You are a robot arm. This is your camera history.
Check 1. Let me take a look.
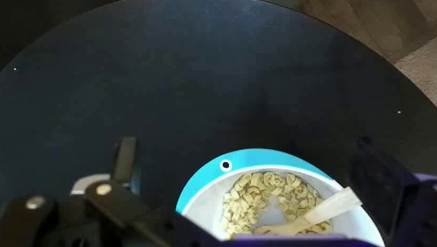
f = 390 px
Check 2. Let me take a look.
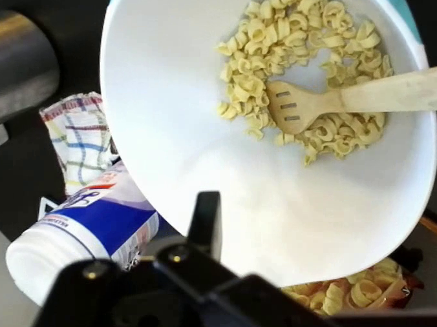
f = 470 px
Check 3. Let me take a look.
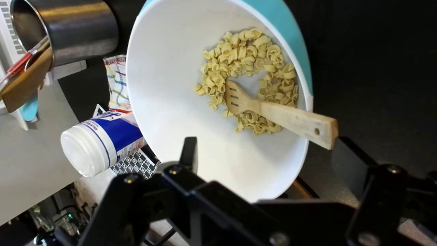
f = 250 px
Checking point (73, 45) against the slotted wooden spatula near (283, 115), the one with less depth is the slotted wooden spatula near (283, 115).
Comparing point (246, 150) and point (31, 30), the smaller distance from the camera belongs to point (246, 150).
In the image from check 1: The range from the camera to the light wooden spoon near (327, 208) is 54.5 cm.
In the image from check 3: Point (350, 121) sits 38.1 cm from the camera.
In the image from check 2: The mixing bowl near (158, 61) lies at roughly 44.4 cm from the camera.
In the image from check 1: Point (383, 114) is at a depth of 63.9 cm.
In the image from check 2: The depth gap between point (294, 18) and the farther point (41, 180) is 38.2 cm.
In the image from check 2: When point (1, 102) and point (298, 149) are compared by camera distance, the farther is point (1, 102).
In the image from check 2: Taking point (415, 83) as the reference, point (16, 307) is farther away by 80.6 cm.
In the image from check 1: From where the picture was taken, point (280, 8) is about 61.7 cm away.
